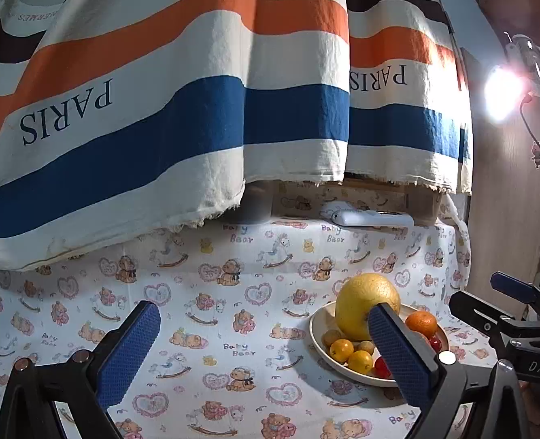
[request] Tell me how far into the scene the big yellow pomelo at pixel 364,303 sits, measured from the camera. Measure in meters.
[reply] approx. 0.267m
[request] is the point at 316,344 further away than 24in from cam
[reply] no
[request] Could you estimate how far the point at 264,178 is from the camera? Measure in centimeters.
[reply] approx. 28.1cm
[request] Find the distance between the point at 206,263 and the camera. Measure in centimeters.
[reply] approx. 29.1cm
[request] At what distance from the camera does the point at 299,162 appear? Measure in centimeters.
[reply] approx. 26.3cm
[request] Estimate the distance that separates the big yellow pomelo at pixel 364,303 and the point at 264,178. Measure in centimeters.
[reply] approx. 18.8cm
